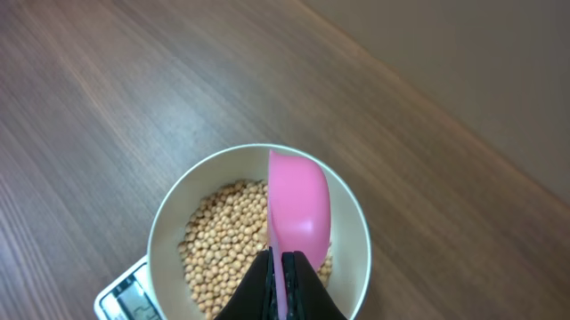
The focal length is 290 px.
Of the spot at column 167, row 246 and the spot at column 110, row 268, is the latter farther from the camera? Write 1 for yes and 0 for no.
1

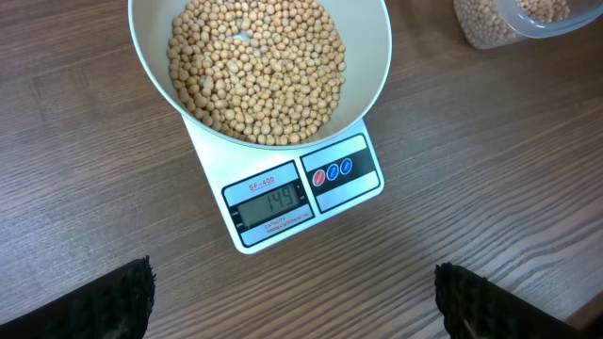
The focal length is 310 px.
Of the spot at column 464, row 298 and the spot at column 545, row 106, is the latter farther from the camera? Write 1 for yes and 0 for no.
1

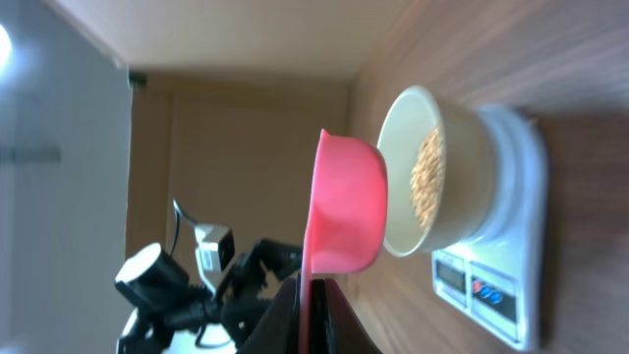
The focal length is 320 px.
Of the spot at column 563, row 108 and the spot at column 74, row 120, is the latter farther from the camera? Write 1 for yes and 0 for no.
1

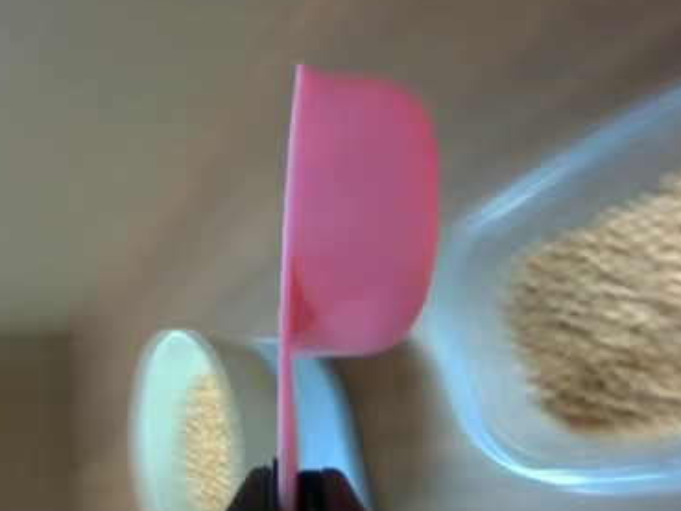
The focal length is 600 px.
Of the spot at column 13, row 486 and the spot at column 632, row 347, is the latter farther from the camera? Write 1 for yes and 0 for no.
0

